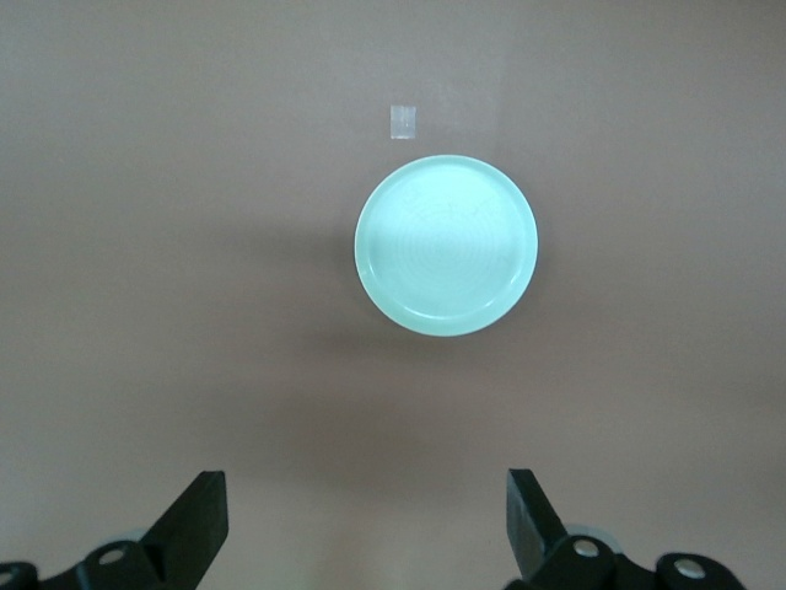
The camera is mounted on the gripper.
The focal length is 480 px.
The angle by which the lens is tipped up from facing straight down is 16°.
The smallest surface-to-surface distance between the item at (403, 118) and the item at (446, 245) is 2.0 cm.
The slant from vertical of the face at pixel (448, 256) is 89°.
